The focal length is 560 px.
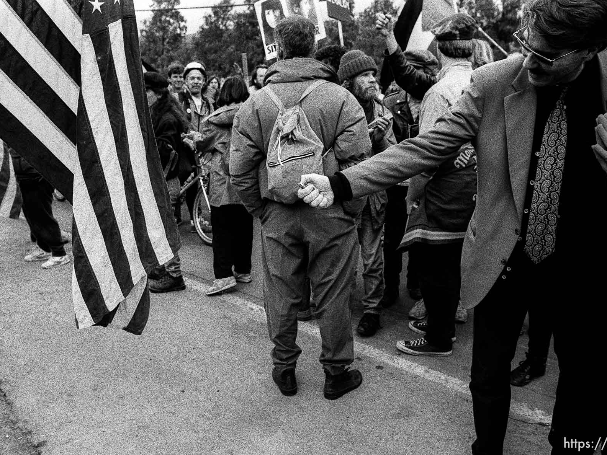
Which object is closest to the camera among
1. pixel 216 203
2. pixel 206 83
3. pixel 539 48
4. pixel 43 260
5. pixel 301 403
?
pixel 539 48

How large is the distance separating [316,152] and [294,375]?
4.28 ft

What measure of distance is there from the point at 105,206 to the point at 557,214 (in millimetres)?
1922

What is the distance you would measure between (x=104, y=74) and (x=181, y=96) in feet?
18.4

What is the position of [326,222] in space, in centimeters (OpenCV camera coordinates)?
(12, -3, 302)

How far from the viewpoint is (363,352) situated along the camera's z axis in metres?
3.73

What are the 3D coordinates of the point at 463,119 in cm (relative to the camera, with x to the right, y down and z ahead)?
(62, -42, 218)

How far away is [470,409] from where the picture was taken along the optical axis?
9.87 feet

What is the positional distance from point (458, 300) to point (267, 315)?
4.42 ft

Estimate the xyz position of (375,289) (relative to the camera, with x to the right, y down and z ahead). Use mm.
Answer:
(521, 447, 4051)

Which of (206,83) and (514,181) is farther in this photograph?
(206,83)

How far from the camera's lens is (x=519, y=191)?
7.04 ft

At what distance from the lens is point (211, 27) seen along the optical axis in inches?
2088

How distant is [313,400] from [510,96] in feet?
6.39

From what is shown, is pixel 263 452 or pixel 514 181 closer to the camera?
pixel 514 181

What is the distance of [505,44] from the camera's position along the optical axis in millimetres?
32236

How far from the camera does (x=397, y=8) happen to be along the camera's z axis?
194 inches

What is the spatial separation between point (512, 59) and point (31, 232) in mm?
5948

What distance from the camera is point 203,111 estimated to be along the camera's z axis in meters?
6.91

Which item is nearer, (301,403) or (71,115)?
(71,115)

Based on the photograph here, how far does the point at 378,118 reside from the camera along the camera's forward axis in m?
4.02

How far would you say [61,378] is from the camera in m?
3.51

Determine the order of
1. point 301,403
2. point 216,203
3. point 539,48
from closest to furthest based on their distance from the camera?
point 539,48 → point 301,403 → point 216,203
